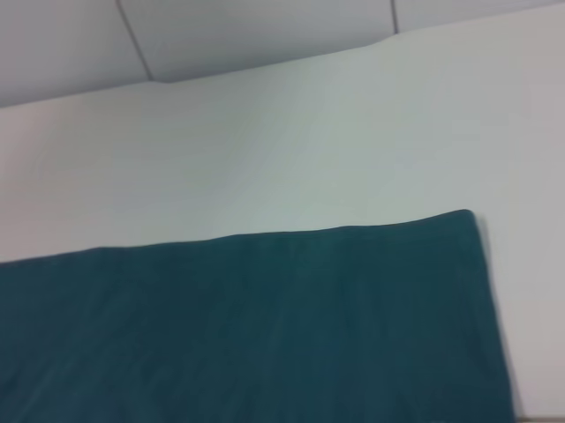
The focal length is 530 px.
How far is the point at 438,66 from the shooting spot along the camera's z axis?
68.6cm

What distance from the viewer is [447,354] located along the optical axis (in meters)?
0.351

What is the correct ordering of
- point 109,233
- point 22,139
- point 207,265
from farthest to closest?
point 22,139
point 109,233
point 207,265

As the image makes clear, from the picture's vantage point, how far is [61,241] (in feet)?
1.907

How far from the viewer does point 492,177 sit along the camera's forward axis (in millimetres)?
484

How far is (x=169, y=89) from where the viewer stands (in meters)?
0.867

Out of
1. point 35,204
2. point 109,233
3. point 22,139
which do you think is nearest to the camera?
point 109,233

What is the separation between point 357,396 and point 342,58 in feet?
1.842

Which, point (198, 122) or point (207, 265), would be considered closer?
point (207, 265)

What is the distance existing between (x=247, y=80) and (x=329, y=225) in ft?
1.318

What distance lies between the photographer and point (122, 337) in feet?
1.431

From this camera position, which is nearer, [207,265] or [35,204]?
[207,265]

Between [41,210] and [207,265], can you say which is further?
[41,210]

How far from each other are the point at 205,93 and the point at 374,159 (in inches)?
14.11

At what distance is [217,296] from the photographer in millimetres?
447

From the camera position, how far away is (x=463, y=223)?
17.40 inches

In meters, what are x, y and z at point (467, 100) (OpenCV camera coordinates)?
(0.201, -0.126, 0.601)

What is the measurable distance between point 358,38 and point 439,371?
0.607m

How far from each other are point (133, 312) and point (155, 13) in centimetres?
56.3

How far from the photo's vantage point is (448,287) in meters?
0.394

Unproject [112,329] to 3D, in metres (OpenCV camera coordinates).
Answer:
(-0.146, 0.097, 0.448)

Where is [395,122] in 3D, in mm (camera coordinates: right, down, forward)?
(122, -103, 604)

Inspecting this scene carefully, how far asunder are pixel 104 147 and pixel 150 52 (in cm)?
22.6
